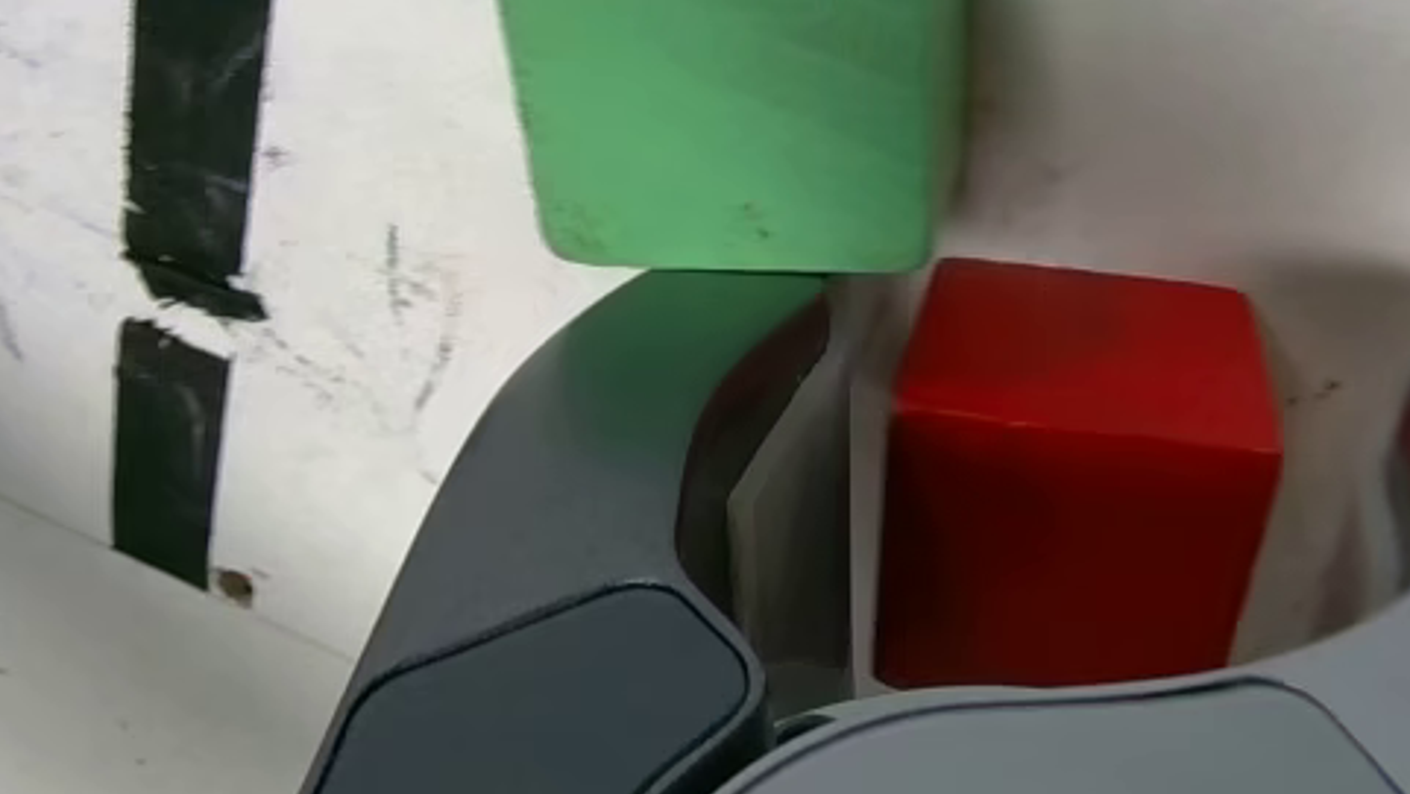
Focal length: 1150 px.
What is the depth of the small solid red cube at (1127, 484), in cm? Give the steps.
Physical span ≈ 3.7 cm
Edges: (886, 471), (1272, 493)
Span in pixels = sqrt((1272 - 886)^2 + (493 - 471)^2) = 387 px
Depth = focal length * physical span / span in pixels = 1150 * 3.7 / 387 = 11.0 cm
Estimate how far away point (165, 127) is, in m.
0.161
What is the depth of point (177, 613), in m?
0.215
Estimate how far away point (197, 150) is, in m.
0.162
